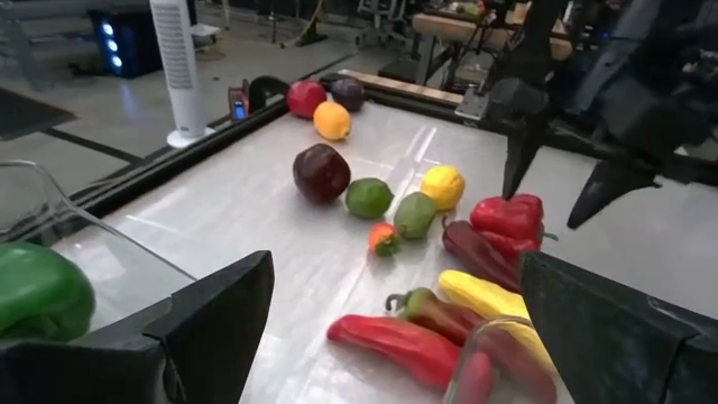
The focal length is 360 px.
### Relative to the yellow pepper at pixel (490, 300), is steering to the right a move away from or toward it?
toward

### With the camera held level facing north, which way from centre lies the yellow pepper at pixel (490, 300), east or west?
east

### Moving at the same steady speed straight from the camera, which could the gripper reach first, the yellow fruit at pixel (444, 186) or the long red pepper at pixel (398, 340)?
the long red pepper

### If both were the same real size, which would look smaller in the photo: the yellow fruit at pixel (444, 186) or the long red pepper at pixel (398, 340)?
the yellow fruit

